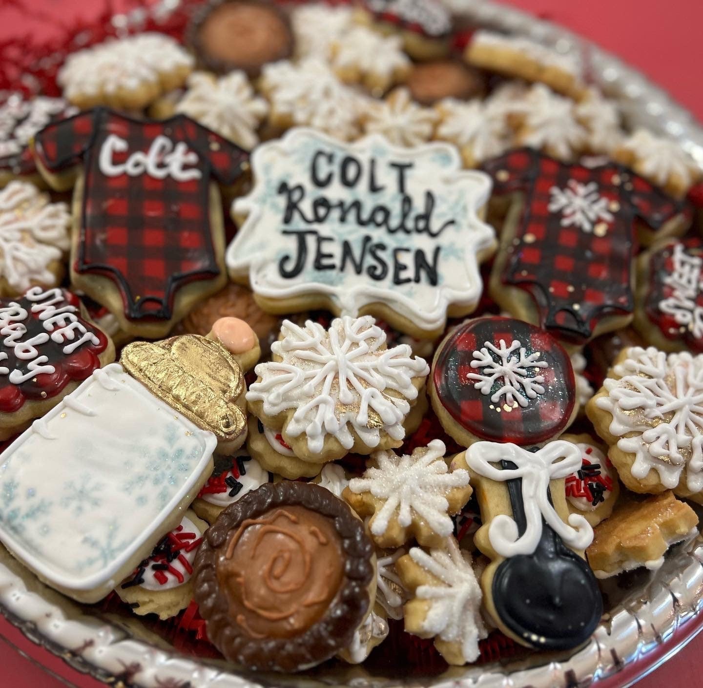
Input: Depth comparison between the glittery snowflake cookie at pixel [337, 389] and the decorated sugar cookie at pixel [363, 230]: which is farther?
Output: decorated sugar cookie
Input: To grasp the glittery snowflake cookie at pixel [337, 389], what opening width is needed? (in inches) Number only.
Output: 2.4
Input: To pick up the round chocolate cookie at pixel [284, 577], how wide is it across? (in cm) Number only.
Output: 6.1
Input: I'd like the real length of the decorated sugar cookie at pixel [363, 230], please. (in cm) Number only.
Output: 10.4
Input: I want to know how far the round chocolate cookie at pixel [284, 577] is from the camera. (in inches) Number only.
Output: 13.0
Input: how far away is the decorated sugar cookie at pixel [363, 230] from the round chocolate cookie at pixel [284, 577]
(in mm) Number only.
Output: 148
